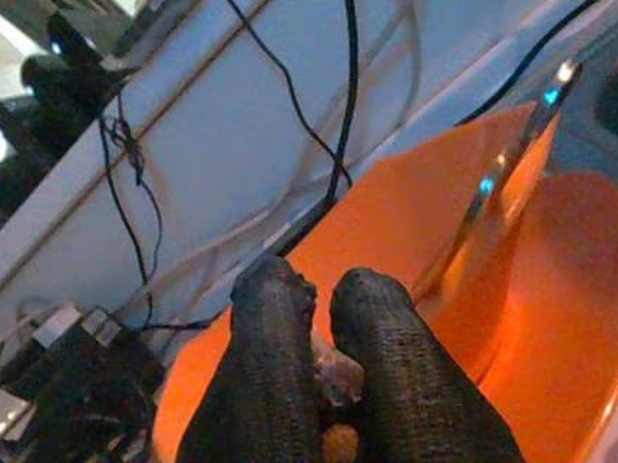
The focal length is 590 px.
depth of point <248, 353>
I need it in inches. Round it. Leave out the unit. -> 3
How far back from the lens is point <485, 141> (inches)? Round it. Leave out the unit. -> 9
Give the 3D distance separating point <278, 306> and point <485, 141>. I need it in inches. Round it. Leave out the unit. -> 7
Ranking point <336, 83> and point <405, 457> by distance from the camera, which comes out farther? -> point <336, 83>
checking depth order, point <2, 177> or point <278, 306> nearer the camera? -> point <278, 306>
